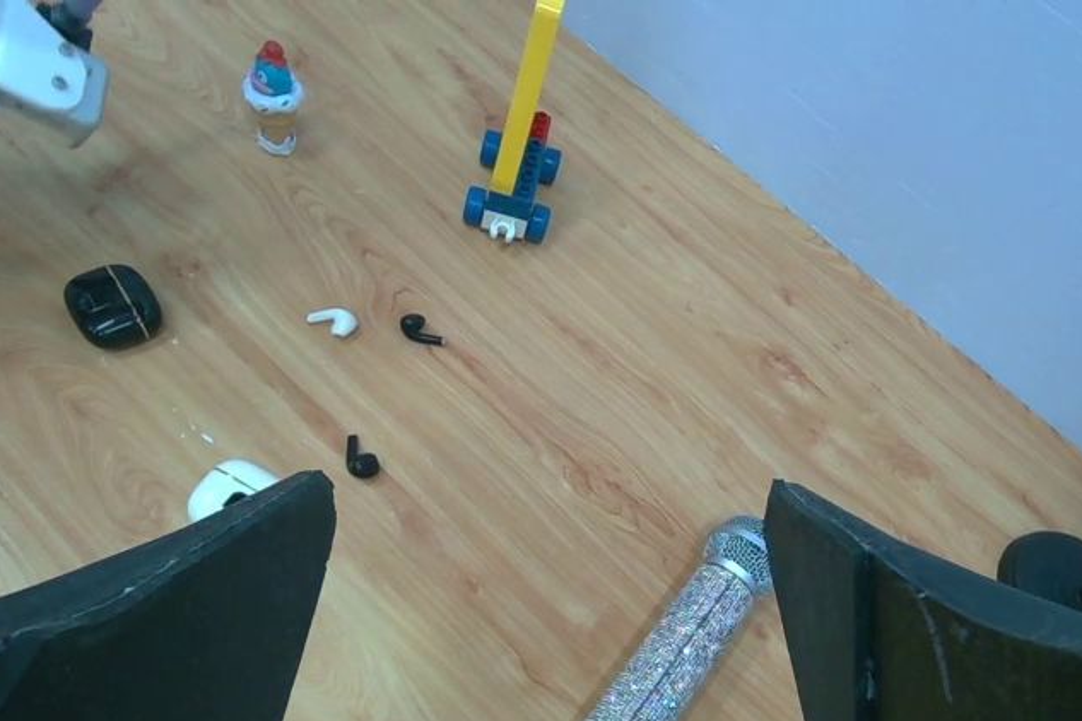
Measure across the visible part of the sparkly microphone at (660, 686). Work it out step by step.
Actual size ≈ 3.8 cm
Endpoints: (627, 663), (687, 705)
Size in pixels = √((687 - 627)² + (705 - 663)²) = 73 px
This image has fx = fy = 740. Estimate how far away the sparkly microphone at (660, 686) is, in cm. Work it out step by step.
Distance = focal length · actual size / size in pixels = 740 · 3.8 / 73 = 38.5 cm
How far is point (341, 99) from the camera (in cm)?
57.9
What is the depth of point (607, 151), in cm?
63.1
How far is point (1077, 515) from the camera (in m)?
0.574
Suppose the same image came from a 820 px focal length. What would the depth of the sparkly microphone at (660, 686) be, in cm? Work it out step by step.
Distance = focal length · actual size / size in pixels = 820 · 3.8 / 73 = 42.7 cm
